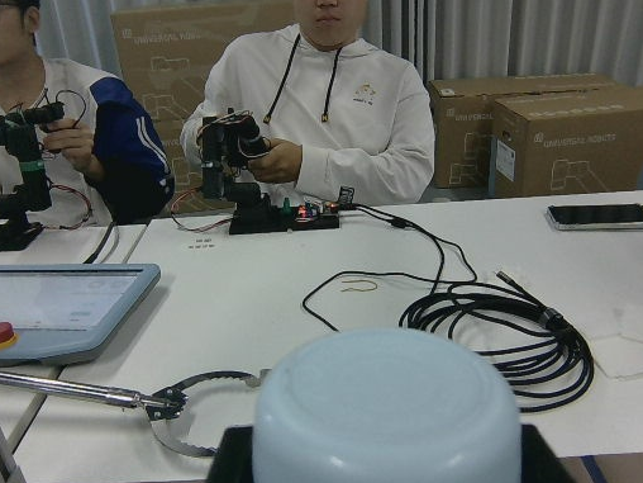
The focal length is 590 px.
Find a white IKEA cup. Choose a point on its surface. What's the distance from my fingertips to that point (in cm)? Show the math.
Where the fingertips would meet: at (378, 454), depth ≈ 16.0 cm
White IKEA cup: at (387, 429), depth ≈ 11.2 cm
Ahead = object depth − fingertip depth = 11.2 − 16.0 = -4.8 cm
Right of the fingertips ≈ -0.2 cm
Down from the fingertips ≈ -2.2 cm
Total distance = √(ahead² + right² + down²) = √((-4.8)² + (-0.2)² + (-2.2)²) = 5.3 cm
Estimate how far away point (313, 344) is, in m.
0.142
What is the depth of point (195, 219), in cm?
111.2
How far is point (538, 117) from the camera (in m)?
2.480
